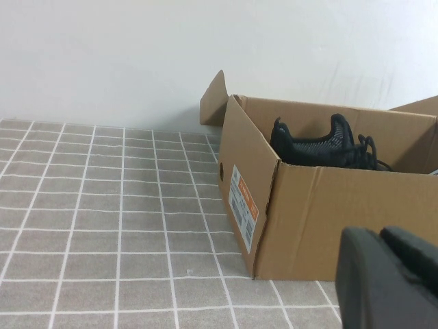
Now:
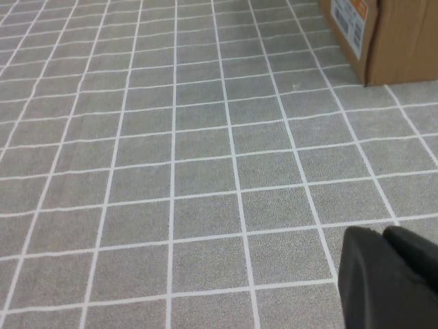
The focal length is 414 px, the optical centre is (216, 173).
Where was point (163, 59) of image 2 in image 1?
[61, 222]
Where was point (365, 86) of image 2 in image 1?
[253, 279]
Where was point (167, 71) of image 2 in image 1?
[61, 236]
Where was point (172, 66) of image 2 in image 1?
[68, 231]
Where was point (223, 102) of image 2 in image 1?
[114, 281]
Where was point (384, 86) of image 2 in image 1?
[270, 282]
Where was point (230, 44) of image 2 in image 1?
[132, 215]
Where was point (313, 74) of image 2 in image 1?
[207, 259]
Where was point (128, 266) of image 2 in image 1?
out of view
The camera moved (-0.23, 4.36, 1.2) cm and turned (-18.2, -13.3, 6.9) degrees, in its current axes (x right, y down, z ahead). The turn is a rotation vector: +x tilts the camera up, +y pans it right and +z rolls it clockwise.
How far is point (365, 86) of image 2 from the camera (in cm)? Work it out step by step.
Match in image 1: (253, 279)
Lens distortion: small
Without the rotation = (253, 279) rotated by (18.2, 13.3, -6.9) degrees = (357, 136)
Shift in y = 136 - 86 = 50 px
Pixels from centre = 136 - 173 = -37 px
Depth = (focal length * move down - pixels from centre * move ahead) / shift = (414 * 4.36 - (-37) * 1.2) / 50 = (1805.04 - (-44.4)) / 50 = 1849.44 / 50 = 37.0 cm
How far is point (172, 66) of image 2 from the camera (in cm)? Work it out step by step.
Match in image 1: (68, 231)
Lens distortion: small
Without the rotation = (68, 231) rotated by (18.2, 13.3, -6.9) degrees = (170, 109)
Shift in y = 109 - 66 = 43 px
Pixels from centre = 109 - 173 = -64 px
Depth = (focal length * move down - pixels from centre * move ahead) / shift = (414 * 4.36 - (-64) * 1.2) / 43 = (1805.04 - (-76.8)) / 43 = 1881.84 / 43 = 43.8 cm
